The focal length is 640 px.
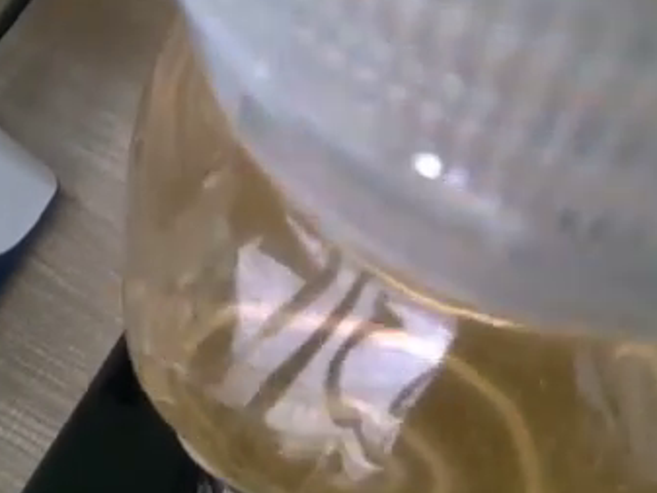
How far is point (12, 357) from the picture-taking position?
7.10 inches

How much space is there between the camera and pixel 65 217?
0.193 meters

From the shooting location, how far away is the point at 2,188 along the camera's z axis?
0.545 feet

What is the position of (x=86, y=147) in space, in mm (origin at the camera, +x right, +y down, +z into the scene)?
(-75, -31, 200)

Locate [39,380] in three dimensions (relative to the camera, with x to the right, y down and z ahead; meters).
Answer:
(-0.079, 0.037, 0.178)

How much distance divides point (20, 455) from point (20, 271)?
0.168 ft

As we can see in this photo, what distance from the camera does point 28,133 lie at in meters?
0.201

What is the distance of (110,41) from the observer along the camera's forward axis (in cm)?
21.2

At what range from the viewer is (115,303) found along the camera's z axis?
7.28 inches

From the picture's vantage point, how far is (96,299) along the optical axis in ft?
0.608

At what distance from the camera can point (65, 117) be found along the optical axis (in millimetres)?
203

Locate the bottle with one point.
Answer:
(511, 402)
